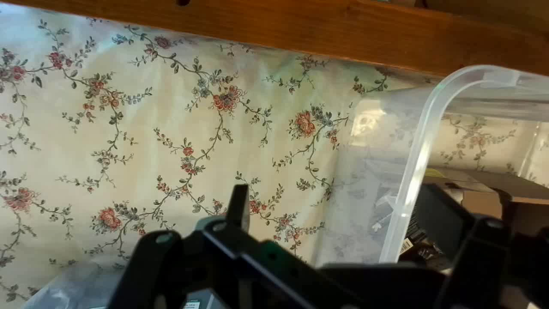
Judging from the image, how far is the spot at (57,20) from the spot at (220,119)? Report lengths in cm. Return JSON. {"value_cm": 24.1}
What distance separates the spot at (285,224) from the camera? Report lengths in cm. Return JSON. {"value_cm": 51.6}
Estimate how far from the lens the spot at (220,119) is. Report lengths in cm. Return JSON. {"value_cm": 45.7}
Depth check: which is nearer the camera, the spot at (57,20) or the spot at (313,272)? Return JSON. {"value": "spot at (313,272)"}
Given the spot at (151,135) and the spot at (463,240), return the one farther from the camera. Return JSON. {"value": "spot at (151,135)"}
What distance is the spot at (396,71) from the camera at? Report lengths in cm. Return JSON. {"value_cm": 47.1}
